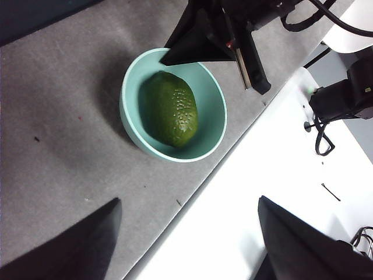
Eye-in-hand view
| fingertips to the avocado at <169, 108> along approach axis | 15.4 centimetres |
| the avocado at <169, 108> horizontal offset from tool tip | left 2.2 centimetres |
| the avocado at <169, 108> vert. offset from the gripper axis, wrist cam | up 0.8 centimetres |
